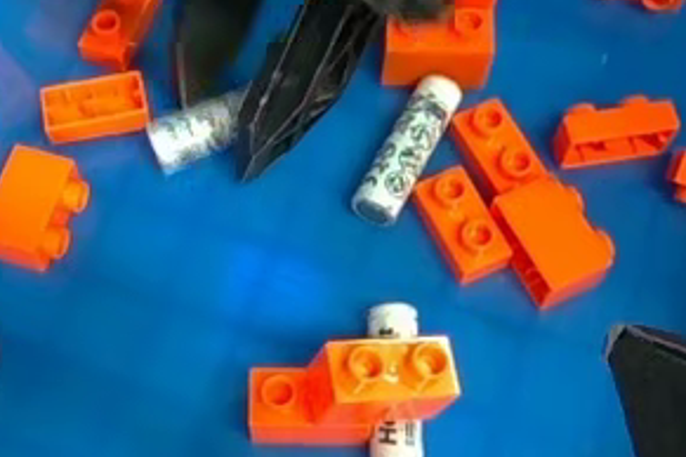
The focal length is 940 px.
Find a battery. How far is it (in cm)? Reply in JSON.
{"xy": [383, 194], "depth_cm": 25.4}
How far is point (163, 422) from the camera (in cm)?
24.7
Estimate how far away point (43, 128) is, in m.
0.275
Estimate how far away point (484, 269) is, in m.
0.250
